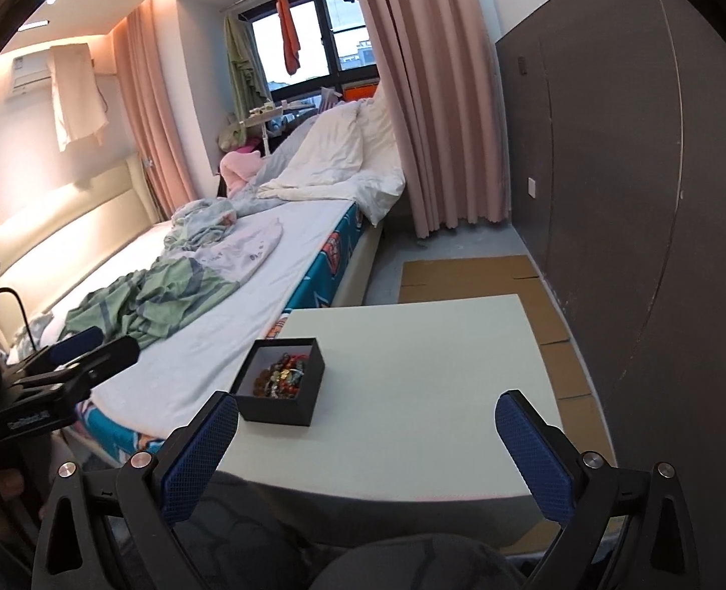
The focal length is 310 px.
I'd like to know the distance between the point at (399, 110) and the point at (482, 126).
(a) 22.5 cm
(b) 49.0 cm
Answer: b
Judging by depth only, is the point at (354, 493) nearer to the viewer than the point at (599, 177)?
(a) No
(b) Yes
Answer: b
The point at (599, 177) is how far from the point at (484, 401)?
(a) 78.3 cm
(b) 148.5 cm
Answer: a
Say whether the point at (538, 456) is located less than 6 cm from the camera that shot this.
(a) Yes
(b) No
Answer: b
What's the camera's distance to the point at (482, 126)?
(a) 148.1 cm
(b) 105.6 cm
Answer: a
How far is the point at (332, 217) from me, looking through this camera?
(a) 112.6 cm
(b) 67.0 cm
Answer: a
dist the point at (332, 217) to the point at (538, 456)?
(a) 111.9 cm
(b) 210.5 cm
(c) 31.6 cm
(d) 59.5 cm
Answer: a
